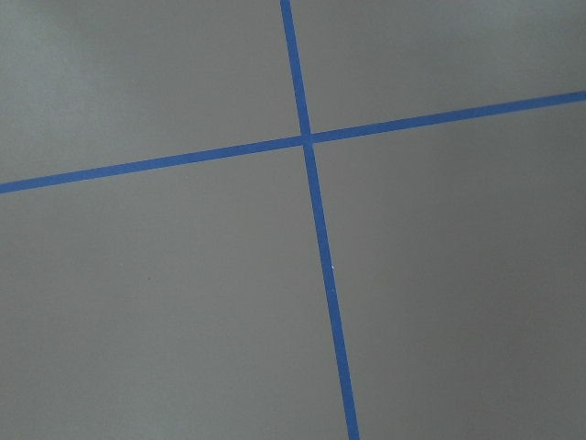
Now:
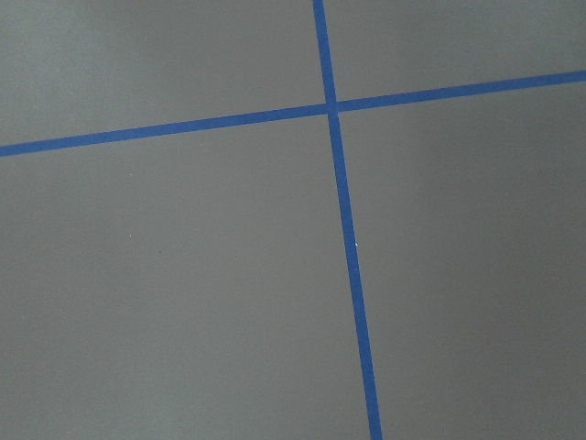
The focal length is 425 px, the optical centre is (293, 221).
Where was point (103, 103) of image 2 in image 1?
[94, 141]
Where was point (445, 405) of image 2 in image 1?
[422, 418]
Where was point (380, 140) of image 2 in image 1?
[353, 168]
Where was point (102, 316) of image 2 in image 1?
[96, 341]
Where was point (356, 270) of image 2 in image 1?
[334, 292]
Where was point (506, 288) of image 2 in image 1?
[476, 304]
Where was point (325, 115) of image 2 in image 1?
[301, 147]
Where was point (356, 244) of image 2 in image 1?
[333, 266]
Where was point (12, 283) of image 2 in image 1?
[12, 312]
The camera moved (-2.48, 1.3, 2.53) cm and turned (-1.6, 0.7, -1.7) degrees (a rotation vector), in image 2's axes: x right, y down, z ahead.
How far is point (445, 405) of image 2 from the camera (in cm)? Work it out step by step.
Same point in image 1: (422, 418)
Lens distortion: small
Without the rotation = (422, 418) rotated by (1.6, -0.7, 1.7) degrees = (409, 407)
Shift in x = 409 - 445 = -36 px
Pixels from centre = 409 - 293 = 116 px
Depth = (focal length * move right - pixels from centre * move ahead) / shift = (425 * (-2.48) - 116 * 2.53) / (-36) = (-1054 - 293.48) / (-36) = -1347.48 / (-36) = 37.4 cm
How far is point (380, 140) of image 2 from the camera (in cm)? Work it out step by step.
Same point in image 1: (353, 168)
Lens distortion: small
Without the rotation = (353, 168) rotated by (1.6, -0.7, 1.7) degrees = (350, 158)
Shift in x = 350 - 380 = -30 px
Pixels from centre = 350 - 293 = 57 px
Depth = (focal length * move right - pixels from centre * move ahead) / shift = (425 * (-2.48) - 57 * 2.53) / (-30) = (-1054 - 144.21) / (-30) = -1198.21 / (-30) = 39.9 cm
